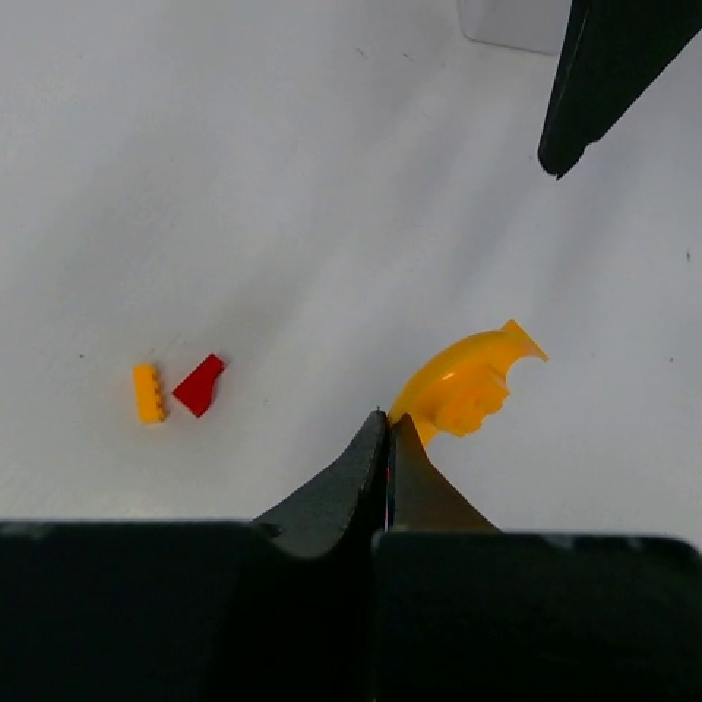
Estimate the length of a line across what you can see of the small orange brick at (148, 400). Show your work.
True span ≈ 3.3 cm
Endpoints: (145, 363), (151, 422)
Apparent span = √((151 - 145)² + (422 - 363)²) = 59 px
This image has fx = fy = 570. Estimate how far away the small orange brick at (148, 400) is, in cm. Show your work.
Distance from the camera = focal length × true span / apparent span = 570 × 3.3 / 59 = 31.9 cm
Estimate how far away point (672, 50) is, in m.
0.166
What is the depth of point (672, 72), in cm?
52.2
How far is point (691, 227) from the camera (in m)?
0.483
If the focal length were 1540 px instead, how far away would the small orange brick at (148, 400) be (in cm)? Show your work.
Distance from the camera = focal length × true span / apparent span = 1540 × 3.3 / 59 = 86.1 cm
